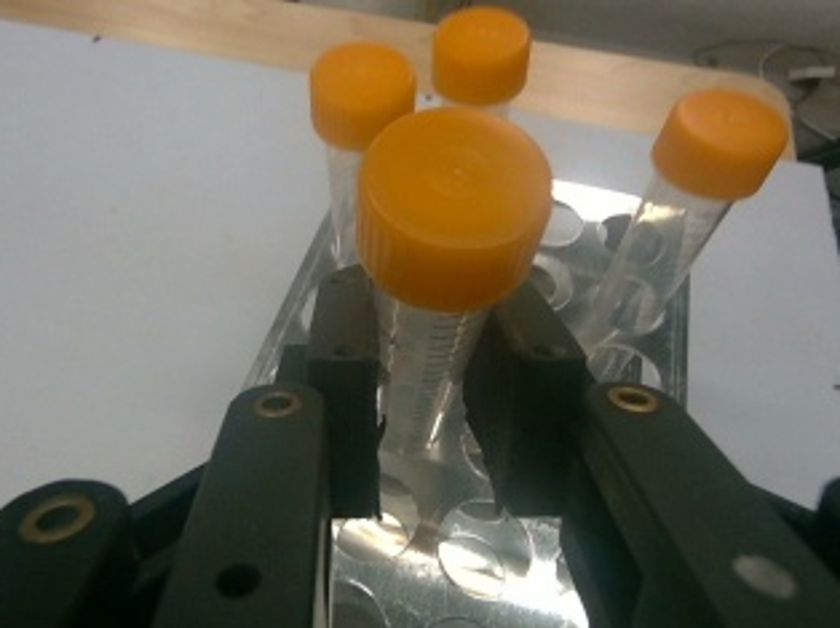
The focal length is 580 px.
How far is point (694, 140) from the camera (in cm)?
10.3
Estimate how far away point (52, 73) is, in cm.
32.5
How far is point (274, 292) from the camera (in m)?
0.24
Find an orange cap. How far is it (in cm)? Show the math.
Location: (456, 180)
Opposite edges: (449, 311), (458, 108)
Apparent size = sqrt((458 - 449)^2 + (311 - 108)^2) = 203 px
True size: about 2.3 cm
Depth = focal length * true size / apparent size = 580 * 2.3 / 203 = 6.6 cm
